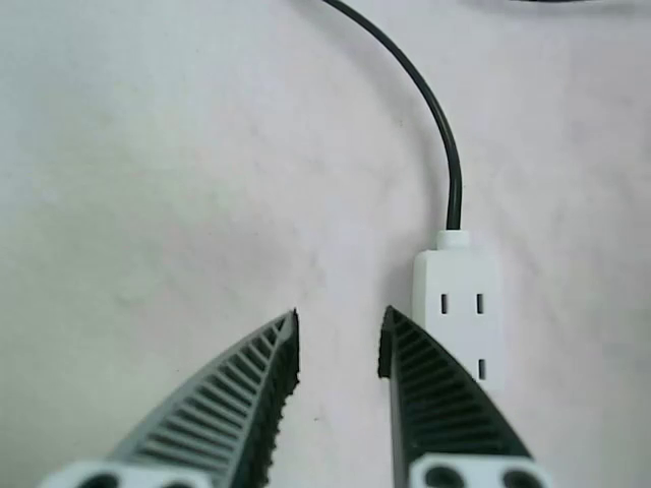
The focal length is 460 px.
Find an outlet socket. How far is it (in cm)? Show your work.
Pixel: (458, 295)
Edges: (412, 311), (501, 311)
Size in pixels = 501 − 412 = 89 px
True size ≈ 2.9 cm
Depth = focal length × true size / size in pixels = 460 × 2.9 / 89 = 15.0 cm
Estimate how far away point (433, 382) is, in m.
0.10
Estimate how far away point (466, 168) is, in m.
0.17
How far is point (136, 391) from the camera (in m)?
0.18
